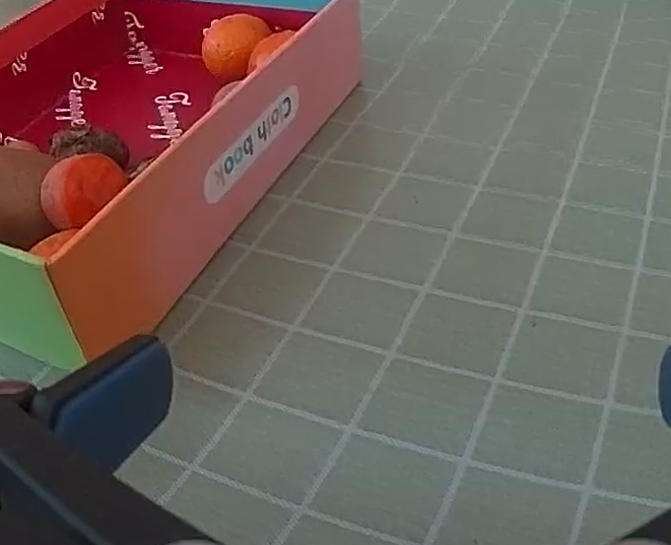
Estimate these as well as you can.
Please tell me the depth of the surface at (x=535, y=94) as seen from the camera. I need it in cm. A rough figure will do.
Depth: 38 cm.
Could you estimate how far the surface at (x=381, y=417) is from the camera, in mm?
About 237 mm from the camera.
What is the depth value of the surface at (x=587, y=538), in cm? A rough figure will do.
Somewhere near 19 cm.
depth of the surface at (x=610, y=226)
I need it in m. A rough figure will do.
0.29 m.
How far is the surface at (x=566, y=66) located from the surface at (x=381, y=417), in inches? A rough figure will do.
My estimate is 10 in.
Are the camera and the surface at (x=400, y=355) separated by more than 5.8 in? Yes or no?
Yes
